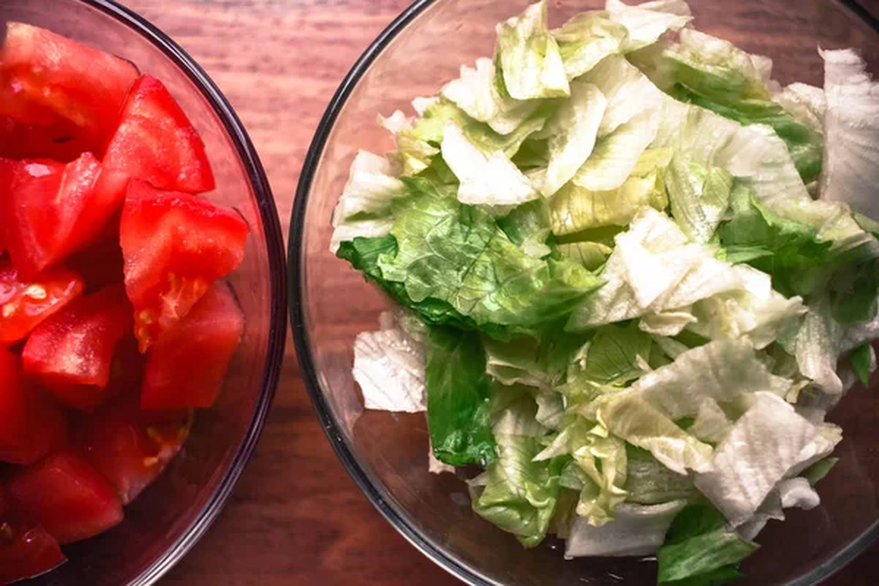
[request] How wide is the chopped tomato at (x=173, y=254) from the gripper's point of view?
[reply] Roughly 0.029 m
[request] If you measured the chopped tomato at (x=173, y=254) with a tape, what would you get along its longest side?
[reply] Roughly 0.042 m
[request] From the chopped tomato at (x=173, y=254), how far is the chopped lettuce at (x=475, y=262)?
[reply] Roughly 0.078 m
[request] depth from camera for the chopped tomato at (x=173, y=254)
[reply] Roughly 0.343 m
